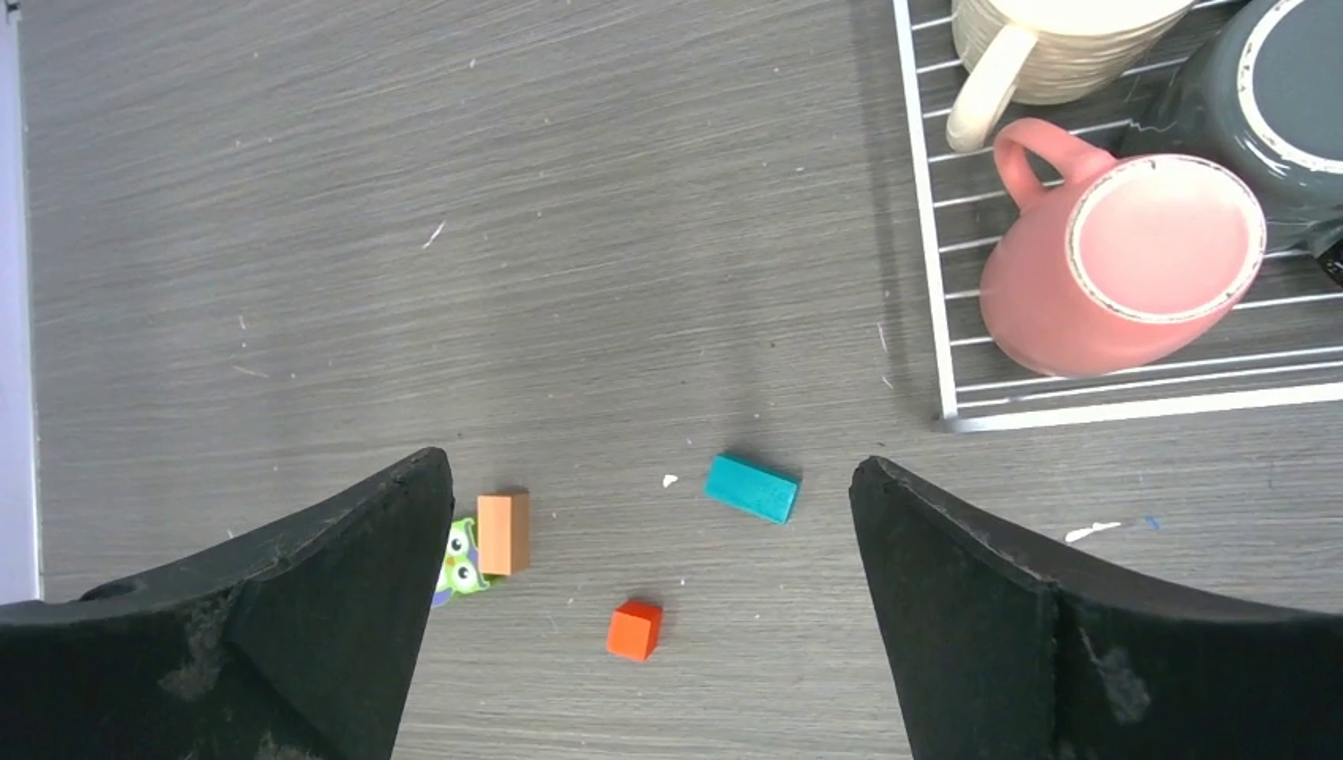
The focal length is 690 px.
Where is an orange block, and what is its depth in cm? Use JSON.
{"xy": [635, 621], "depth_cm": 40.6}
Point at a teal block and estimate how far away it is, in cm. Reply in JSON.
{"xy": [743, 483], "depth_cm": 38.9}
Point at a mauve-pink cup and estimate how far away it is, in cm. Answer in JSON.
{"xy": [1126, 260], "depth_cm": 22.7}
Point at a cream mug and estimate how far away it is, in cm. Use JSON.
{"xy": [1047, 48], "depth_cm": 26.9}
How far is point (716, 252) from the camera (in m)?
0.423
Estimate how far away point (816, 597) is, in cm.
40.0
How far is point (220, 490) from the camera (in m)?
0.538
